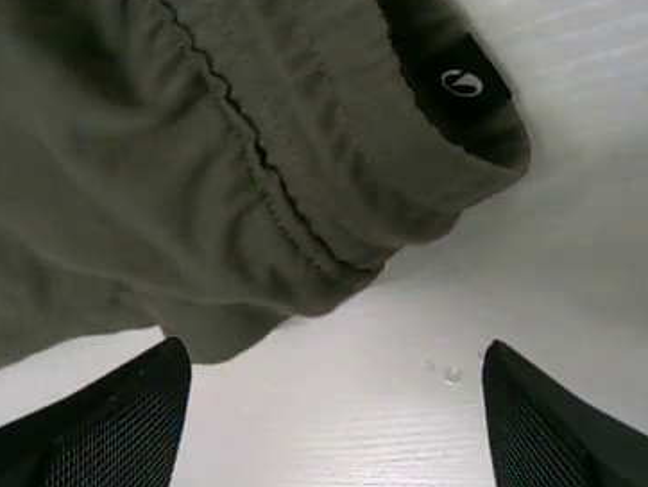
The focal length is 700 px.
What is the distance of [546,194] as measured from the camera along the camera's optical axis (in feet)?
0.550

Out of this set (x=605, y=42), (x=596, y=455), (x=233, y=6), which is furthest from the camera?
(x=233, y=6)

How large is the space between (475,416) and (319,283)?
77 millimetres

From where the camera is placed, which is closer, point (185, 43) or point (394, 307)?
point (185, 43)

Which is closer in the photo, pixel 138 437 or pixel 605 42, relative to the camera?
pixel 138 437

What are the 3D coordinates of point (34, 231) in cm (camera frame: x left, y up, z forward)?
(8.8, 0.3, 22.0)

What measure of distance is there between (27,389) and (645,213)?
297 millimetres

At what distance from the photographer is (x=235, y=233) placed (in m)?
0.185

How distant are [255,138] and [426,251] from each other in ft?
0.186

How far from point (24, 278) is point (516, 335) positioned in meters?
0.173

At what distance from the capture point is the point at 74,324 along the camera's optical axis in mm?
264

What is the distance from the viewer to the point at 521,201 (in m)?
0.172

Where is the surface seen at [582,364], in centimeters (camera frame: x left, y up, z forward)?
(-7.2, -3.4, 19.1)

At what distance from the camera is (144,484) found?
11.9cm

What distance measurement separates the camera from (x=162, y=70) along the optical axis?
0.595 feet

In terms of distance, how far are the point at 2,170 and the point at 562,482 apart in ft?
0.621

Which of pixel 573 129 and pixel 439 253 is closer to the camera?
pixel 573 129

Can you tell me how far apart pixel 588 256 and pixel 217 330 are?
10.8cm

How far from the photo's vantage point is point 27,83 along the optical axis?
0.186 meters

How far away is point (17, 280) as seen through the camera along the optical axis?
0.258 metres

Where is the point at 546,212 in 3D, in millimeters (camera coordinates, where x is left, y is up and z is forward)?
(-55, 8, 171)

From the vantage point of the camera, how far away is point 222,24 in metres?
0.167

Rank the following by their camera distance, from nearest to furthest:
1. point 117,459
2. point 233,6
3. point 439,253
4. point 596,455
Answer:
1. point 596,455
2. point 117,459
3. point 233,6
4. point 439,253
